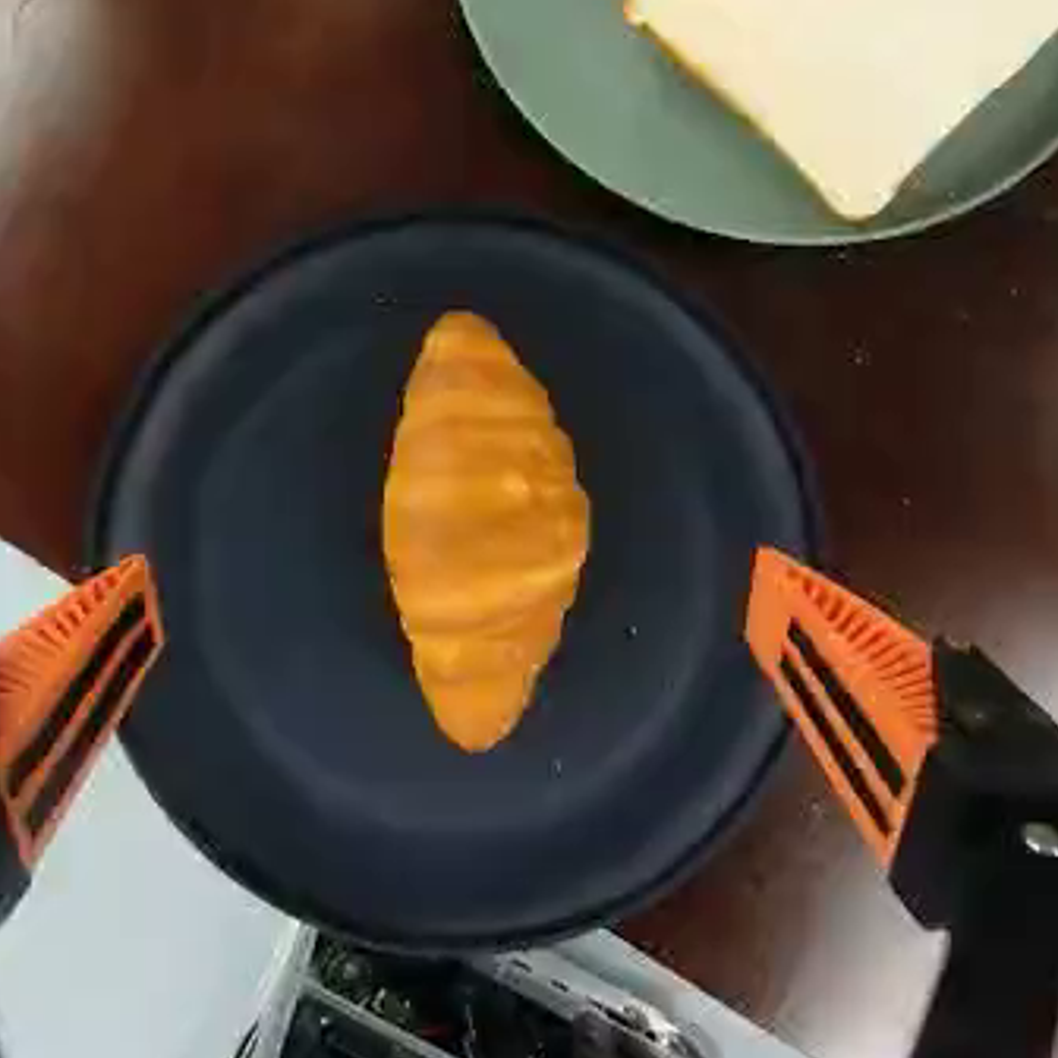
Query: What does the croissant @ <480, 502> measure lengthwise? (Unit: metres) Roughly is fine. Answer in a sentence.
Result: Judging from the image, the croissant @ <480, 502> is about 0.14 metres long.
